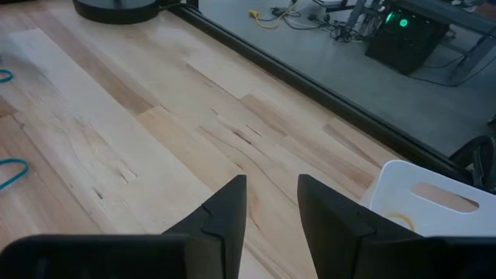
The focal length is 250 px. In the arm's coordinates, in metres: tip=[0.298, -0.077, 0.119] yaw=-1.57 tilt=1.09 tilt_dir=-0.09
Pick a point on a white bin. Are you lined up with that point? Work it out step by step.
White bin: at (390, 198)
Where the gripper would land if lowered vertically: (232, 271)
Gap right in the picture ≈ 0.148 m
Gap up in the picture ≈ 0.063 m
Picture right, in the arm's axes = (cos(yaw), sin(yaw)) = (cos(-1.57), sin(-1.57)) = (0.001, -1.000)
Picture up, in the arm's axes = (-sin(yaw), cos(yaw)) = (1.000, 0.001)
Move = gap right · picture right + gap up · picture up = 0.148 · (0.001, -1.000) + 0.063 · (1.000, 0.001) = (0.063, -0.148) m
Target = tip + move = (0.298, -0.077) + (0.063, -0.148) = (0.361, -0.225) m
Distance to move = √(0.063² + (-0.148)²) = 0.161 m
Lined up (within 0.02 m)? 0.161 ≥ 0.02, so no
